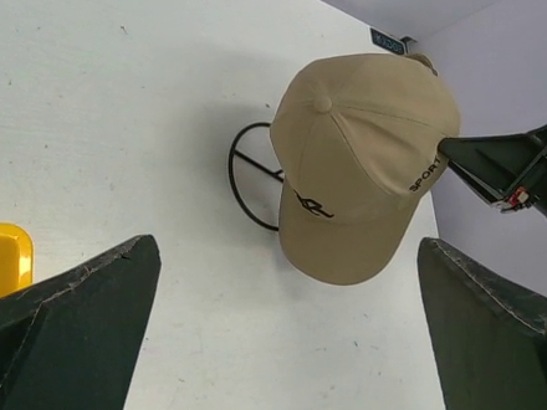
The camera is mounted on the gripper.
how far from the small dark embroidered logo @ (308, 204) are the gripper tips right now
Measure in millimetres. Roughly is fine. 356 mm away.
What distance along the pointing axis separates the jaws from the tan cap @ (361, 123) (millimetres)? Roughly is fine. 249 mm or so.
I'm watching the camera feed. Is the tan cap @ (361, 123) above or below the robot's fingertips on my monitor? In the photo, the tan cap @ (361, 123) is above the robot's fingertips.
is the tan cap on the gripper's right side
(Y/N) Y
